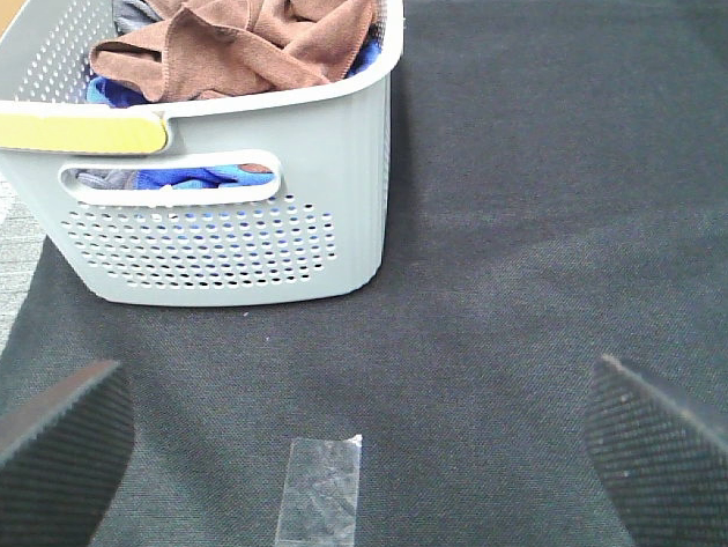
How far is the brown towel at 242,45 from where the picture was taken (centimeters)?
The depth is 42.6cm.
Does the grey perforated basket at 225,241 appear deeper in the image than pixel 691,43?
No.
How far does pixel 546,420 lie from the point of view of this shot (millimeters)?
About 365mm from the camera.
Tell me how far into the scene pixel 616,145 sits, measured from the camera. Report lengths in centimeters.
Roughly 51.7cm.
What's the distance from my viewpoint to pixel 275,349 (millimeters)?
Somewhere near 406mm.
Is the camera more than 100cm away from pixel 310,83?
No.
